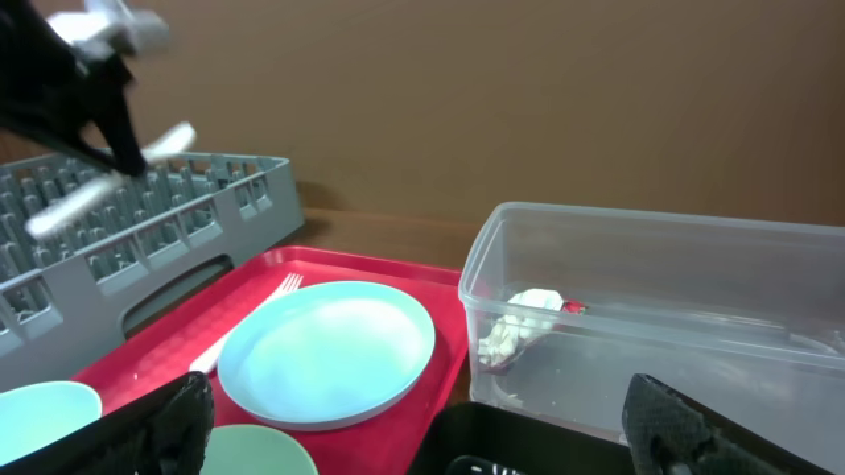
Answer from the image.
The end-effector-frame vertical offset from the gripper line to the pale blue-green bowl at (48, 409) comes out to 6.4 in down.
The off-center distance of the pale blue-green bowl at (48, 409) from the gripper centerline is 10.2 in to the left.
